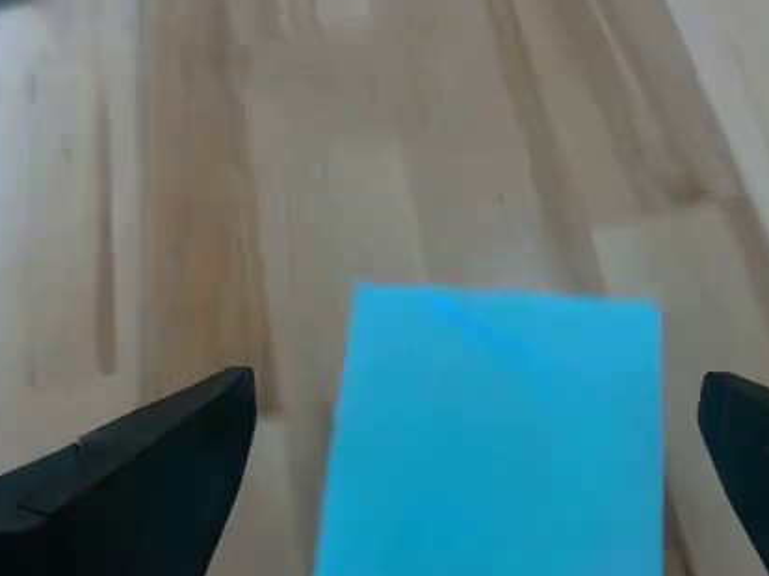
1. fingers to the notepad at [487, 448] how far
My estimate: 3.7 cm.
